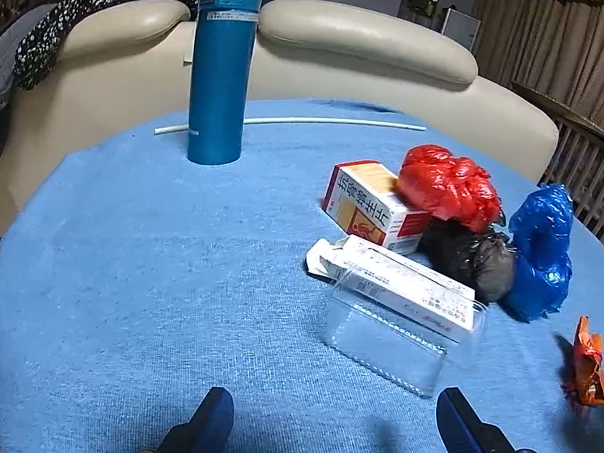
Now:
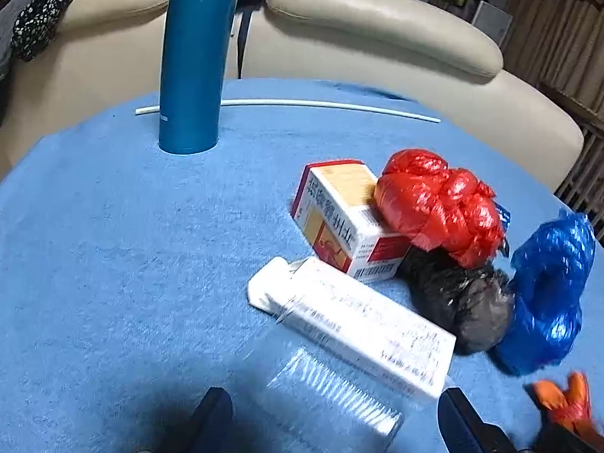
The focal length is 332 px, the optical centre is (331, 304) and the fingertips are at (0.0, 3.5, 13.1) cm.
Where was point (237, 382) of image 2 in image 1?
[309, 331]
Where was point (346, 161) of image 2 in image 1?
[366, 161]
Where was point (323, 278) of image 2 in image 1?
[366, 248]
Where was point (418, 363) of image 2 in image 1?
[450, 307]
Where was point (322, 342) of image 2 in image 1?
[373, 296]
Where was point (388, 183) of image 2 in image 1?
[409, 172]
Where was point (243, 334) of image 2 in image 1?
[307, 296]
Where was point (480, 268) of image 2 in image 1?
[486, 232]
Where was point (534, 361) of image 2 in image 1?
[540, 304]
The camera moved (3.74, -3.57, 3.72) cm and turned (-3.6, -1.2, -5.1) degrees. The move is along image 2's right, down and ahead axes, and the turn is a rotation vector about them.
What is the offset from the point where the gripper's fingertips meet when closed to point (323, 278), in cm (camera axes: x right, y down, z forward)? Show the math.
Same point in image 1: (366, 248)
Lens distortion: small
With the camera's turn undone = (366, 248) rotated by (3.6, 1.2, 5.1) degrees = (379, 230)
Shift in x = 379 − 323 = 56 px
Pixels from centre = 379 − 331 = 48 px
Depth = (focal length × move right − pixels from centre × move ahead) ÷ shift = (332 × 3.74 − 48 × 3.72) ÷ 56 = (1241.68 − 178.56) ÷ 56 = 1063.12 ÷ 56 = 19.0 cm
Right of the camera = (x − centre x) × depth ÷ focal length = (323 − 331) × 19.0 ÷ 332 = -0.5 cm
Down from the camera = (y − centre y) × depth ÷ focal length = (278 − 304) × 19.0 ÷ 332 = -1.5 cm
From the fingertips = (right, down, depth) − fingertips = (-0.5, -1.5, 19.0) − (0.0, 3.5, 13.1) = (-0.5, -5.0, 5.9) cm
Between the fingers? no
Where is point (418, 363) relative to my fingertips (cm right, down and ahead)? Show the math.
Same point in image 1: (450, 307)
Lens distortion: small
With the camera's turn undone = (450, 307) rotated by (3.6, 1.2, 5.1) degrees = (458, 297)
Shift in y = 297 − 363 = -66 px
Pixels from centre = 297 − 304 = -7 px
Depth = (focal length × move down − pixels from centre × move ahead) ÷ shift = (332 × (-3.57) − (-7) × 3.72) ÷ (-66) = (-1185.24 − (-26.04)) ÷ (-66) = -1159.2 ÷ (-66) = 17.6 cm
Right of the camera = (x − centre x) × depth ÷ focal length = (418 − 331) × 17.6 ÷ 332 = 4.6 cm
Down from the camera = (y − centre y) × depth ÷ focal length = (363 − 304) × 17.6 ÷ 332 = 3.1 cm
From the fingertips = (right, down, depth) − fingertips = (4.6, 3.1, 17.6) − (0.0, 3.5, 13.1) = (4.6, -0.4, 4.5) cm
Between the fingers? no
